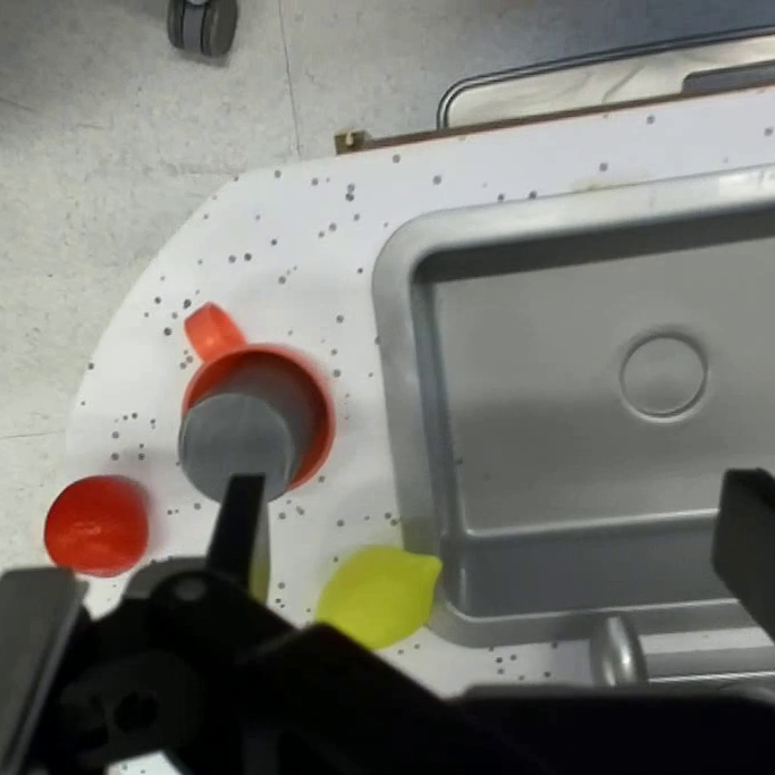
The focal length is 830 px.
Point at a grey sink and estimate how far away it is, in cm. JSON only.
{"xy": [539, 455], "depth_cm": 41.5}
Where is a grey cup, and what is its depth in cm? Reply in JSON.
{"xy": [236, 437], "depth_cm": 28.4}
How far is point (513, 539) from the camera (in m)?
0.423
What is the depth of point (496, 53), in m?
0.791
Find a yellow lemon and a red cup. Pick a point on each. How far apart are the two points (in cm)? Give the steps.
Yellow lemon: at (379, 595), depth ~ 33.1 cm
Red cup: at (215, 328), depth ~ 33.0 cm
Offset in the image plane ~ 12.5 cm
Depth offset = 33.1 - 33.0 = 0.1 cm
Distance = sqrt(offset in the image plane**2 + depth offset**2) = sqrt(12.5**2 + 0.1**2) = 12.5 cm
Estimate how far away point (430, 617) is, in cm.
36.2
